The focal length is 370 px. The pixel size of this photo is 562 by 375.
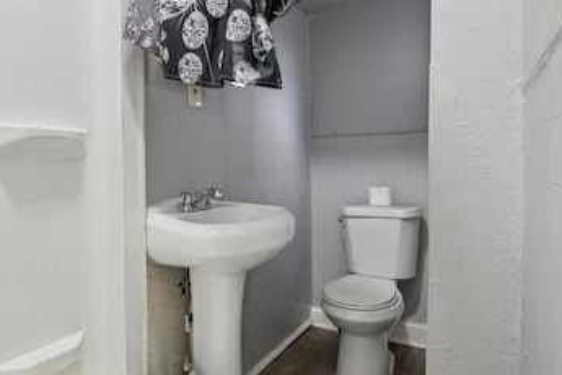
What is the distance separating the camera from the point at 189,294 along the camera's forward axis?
4.10 feet

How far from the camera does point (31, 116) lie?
829 millimetres

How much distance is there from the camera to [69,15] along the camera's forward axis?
0.90m

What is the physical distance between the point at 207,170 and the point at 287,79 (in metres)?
0.91

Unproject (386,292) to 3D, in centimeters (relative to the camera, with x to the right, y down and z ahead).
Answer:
(47, 47, 177)

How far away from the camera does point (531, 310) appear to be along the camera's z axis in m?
0.87

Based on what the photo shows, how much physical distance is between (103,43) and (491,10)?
1.08 meters

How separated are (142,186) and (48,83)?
0.36 meters

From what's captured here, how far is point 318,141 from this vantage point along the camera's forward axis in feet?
7.74

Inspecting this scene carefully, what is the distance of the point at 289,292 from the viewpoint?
2105mm

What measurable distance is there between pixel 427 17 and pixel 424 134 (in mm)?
648

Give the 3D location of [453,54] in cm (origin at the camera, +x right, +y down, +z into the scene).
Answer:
(50, -39, 109)

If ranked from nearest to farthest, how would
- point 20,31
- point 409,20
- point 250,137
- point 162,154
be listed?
point 20,31
point 162,154
point 250,137
point 409,20

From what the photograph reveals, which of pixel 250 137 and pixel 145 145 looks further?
pixel 250 137

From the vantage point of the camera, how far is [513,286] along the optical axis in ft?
3.49

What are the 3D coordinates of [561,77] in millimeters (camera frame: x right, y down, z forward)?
(413, -167, 569)

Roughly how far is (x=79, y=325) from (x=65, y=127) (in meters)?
0.52

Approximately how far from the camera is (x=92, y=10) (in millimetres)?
955

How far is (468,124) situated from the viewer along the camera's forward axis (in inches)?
42.9

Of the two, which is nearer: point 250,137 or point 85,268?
point 85,268

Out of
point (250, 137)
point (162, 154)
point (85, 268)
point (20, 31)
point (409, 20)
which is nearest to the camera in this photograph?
point (20, 31)

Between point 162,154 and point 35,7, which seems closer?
point 35,7

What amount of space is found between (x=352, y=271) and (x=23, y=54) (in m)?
1.75
